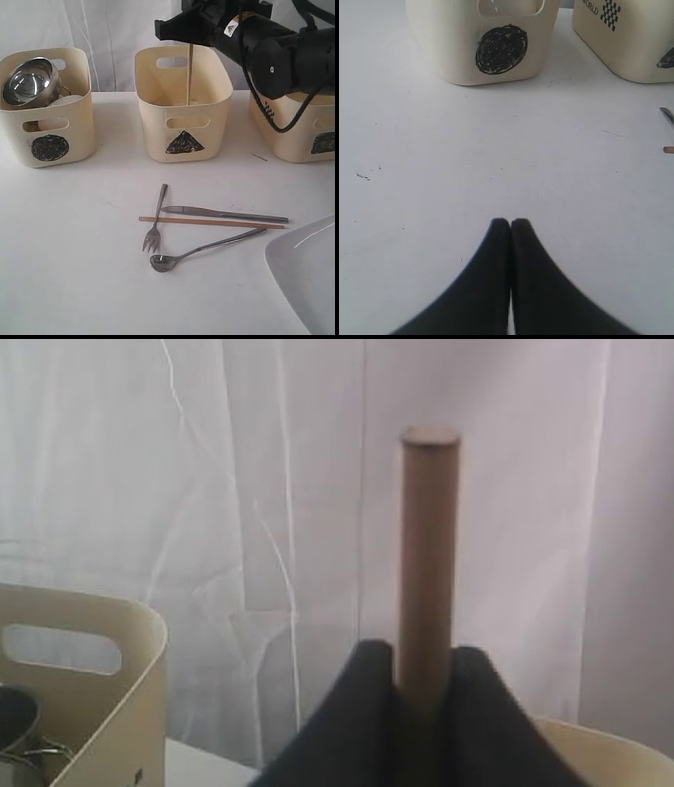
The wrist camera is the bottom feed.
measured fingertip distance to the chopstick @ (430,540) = 4 centimetres.
